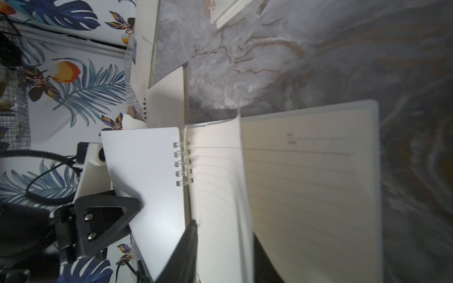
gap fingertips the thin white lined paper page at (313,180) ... 6.1 centimeters.
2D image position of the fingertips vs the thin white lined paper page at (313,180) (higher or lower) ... Lower.
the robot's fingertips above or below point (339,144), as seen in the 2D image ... Below.
